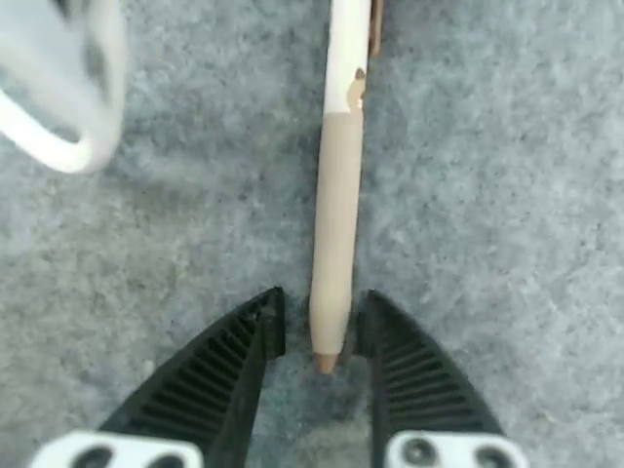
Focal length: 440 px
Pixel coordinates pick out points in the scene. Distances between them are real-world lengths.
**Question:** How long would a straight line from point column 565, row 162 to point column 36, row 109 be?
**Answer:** Around 15.1 cm.

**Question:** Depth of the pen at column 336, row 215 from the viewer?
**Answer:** I'd estimate 11.4 cm.

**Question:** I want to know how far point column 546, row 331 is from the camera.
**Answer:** The camera is 13.4 cm from point column 546, row 331.

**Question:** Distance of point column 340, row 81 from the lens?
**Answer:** 11.5 cm, roughly.

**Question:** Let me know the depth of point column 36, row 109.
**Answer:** I'd estimate 10.9 cm.

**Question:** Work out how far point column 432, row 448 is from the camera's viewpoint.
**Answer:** Looks like 7.4 cm.

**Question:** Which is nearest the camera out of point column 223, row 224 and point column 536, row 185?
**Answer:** The nearer one is point column 223, row 224.

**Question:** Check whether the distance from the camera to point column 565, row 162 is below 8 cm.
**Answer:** No.

